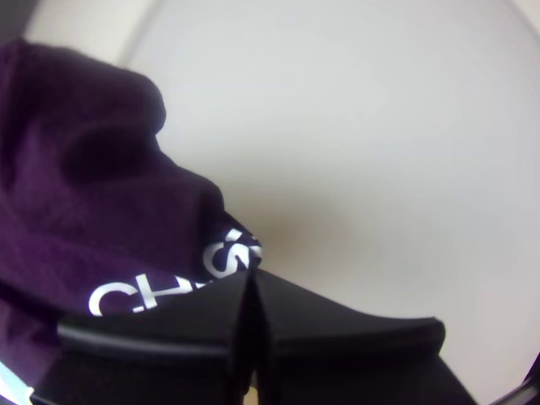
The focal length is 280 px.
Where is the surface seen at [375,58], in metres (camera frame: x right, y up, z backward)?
(0.207, 0.275, -0.460)

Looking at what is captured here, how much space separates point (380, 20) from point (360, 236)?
0.44 m

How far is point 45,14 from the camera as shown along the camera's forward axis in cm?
56.4

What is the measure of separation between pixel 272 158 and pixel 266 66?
18.3 cm

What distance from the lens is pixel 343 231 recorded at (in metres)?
0.53

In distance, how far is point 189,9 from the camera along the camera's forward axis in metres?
0.50

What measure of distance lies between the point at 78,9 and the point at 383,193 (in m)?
0.97

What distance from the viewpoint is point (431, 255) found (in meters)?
0.50

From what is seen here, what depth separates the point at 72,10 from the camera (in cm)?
54.7

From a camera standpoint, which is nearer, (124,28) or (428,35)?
(428,35)

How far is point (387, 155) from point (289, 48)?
0.913 ft

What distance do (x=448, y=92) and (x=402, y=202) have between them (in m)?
0.24

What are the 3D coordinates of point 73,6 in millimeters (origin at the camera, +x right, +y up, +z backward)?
(-598, 619, -543)

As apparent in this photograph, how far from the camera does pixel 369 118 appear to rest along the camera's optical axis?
1.580 feet

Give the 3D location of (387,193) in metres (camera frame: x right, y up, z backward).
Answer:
(0.223, 0.016, -0.498)

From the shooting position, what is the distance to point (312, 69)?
48.5cm

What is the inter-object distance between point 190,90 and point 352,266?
48.9 centimetres

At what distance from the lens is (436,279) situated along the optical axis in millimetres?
501

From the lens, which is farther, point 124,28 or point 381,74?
point 124,28

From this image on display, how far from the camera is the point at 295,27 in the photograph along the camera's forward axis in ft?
1.56
